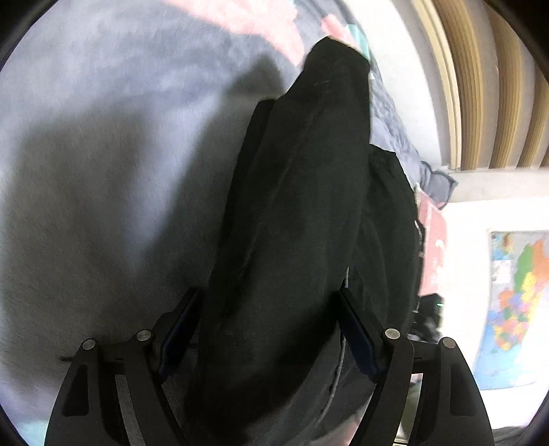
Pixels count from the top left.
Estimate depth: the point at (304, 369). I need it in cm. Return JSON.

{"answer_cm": 8.9}

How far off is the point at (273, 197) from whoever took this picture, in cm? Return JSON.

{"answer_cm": 8.3}

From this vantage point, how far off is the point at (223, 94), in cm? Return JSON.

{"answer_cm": 11.7}

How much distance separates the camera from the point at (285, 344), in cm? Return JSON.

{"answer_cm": 8.5}

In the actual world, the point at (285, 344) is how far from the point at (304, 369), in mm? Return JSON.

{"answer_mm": 22}

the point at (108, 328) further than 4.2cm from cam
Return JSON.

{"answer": true}

